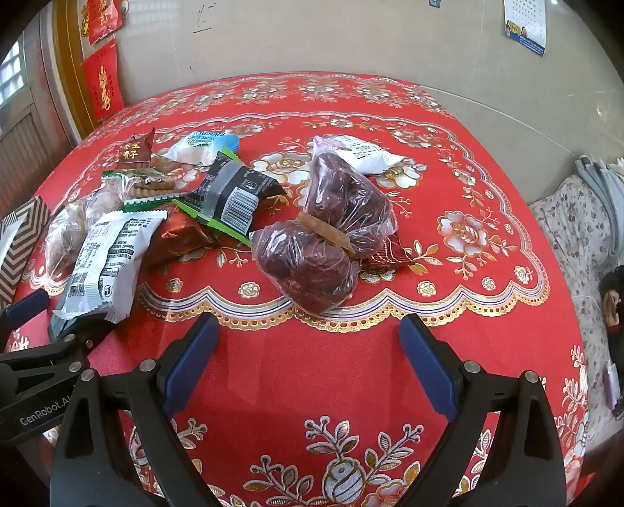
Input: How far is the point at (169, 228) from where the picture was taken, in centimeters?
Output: 12.7
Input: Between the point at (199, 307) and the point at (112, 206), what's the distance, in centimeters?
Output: 11.5
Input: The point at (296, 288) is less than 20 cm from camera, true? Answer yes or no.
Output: Yes.
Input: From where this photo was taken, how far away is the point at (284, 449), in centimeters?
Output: 8.1
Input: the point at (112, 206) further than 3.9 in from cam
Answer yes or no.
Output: Yes.
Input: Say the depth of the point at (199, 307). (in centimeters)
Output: 12.2
